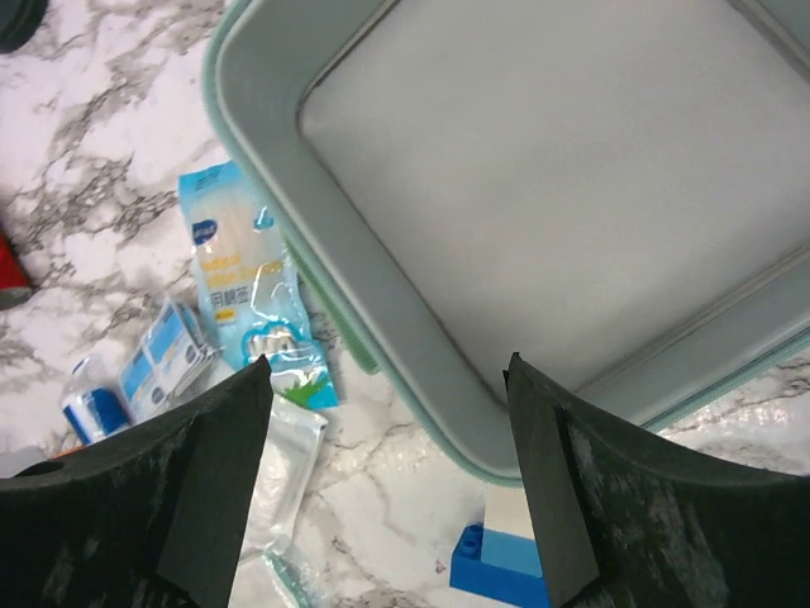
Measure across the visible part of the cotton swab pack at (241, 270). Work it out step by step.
Actual size ≈ 16.1 cm
Edge pixels: (207, 168), (282, 394)
Apparent size = √((282 - 207)² + (394 - 168)²) = 238 px
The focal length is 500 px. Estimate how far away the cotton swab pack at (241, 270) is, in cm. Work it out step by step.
Distance = focal length × actual size / apparent size = 500 × 16.1 / 238 = 33.8 cm
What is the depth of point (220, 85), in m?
0.238
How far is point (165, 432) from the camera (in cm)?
9.2
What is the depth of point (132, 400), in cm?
36.5
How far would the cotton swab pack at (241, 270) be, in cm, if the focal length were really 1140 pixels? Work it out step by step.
Distance = focal length × actual size / apparent size = 1140 × 16.1 / 238 = 77.1 cm
